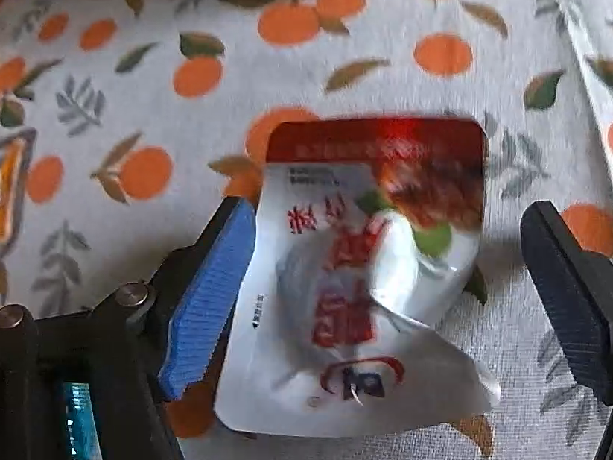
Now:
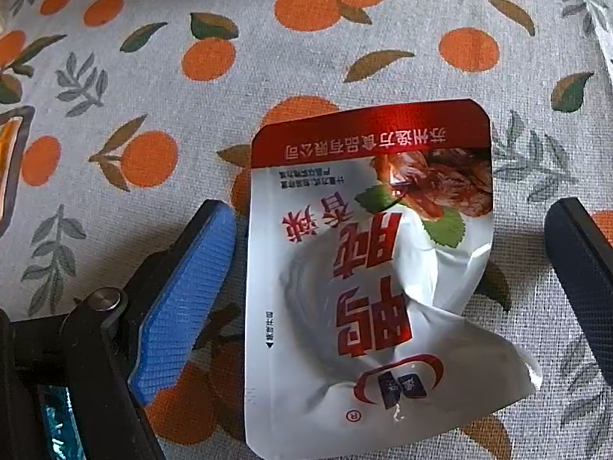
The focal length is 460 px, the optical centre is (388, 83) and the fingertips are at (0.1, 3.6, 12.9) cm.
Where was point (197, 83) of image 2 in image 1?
[188, 100]
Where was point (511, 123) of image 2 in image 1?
[484, 123]
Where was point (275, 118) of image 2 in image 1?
[280, 120]
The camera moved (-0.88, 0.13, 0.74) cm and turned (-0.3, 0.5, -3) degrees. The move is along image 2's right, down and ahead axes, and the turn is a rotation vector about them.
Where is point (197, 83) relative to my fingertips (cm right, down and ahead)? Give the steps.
In image 1: (188, 100)
Lens distortion: too large to triangulate
Estimated depth ≈ 14.7 cm
Right of the camera ≈ -6.5 cm
Down from the camera ≈ 0.0 cm
Offset = (right, down, depth) - fingertips = (-6.5, 0.0, 14.7) - (0.1, 3.6, 12.9) = (-6.6, -3.6, 1.8) cm
Between the fingers? no
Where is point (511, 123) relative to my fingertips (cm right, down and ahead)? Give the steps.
In image 1: (484, 123)
Lens distortion: small
Corrected for the turn = (484, 123) rotated by (0.3, -0.5, 3) degrees = (478, 125)
Parallax in x = 478 - 511 = -33 px
Pixels from centre = 478 - 388 = 90 px
Depth = (focal length * move right - pixels from centre * move ahead) / parallax = (460 * (-0.88) - 90 * 0.74) / (-33) = (-404.8 - 66.6) / (-33) = -471.4 / (-33) = 14.3 cm
Right of the camera = (x - centre x) * depth / focal length = (511 - 388) * 14.3 / 460 = 3.8 cm
Down from the camera = (y - centre y) * depth / focal length = (123 - 83) * 14.3 / 460 = 1.2 cm
Offset = (right, down, depth) - fingertips = (3.8, 1.2, 14.3) - (0.1, 3.6, 12.9) = (3.7, -2.4, 1.4) cm
Between the fingers? no
